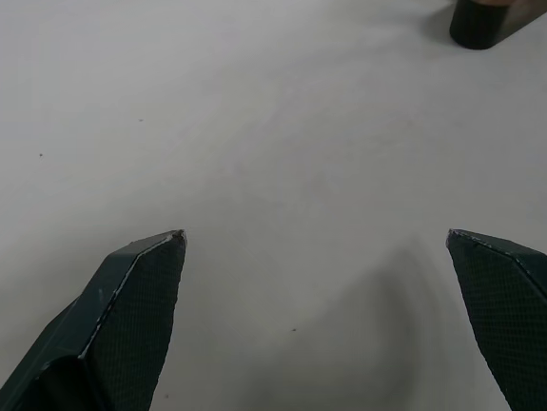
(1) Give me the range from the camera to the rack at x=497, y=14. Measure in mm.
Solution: 149 millimeters.
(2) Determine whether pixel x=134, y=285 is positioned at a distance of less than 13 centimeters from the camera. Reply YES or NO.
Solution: YES.
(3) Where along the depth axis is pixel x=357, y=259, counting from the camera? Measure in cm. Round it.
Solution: 12 centimeters.
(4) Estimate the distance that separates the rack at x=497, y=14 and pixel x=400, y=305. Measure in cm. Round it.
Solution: 13 centimeters.
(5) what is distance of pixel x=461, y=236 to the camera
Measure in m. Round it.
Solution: 0.09 meters.
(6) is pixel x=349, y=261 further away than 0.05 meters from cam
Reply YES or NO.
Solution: YES.
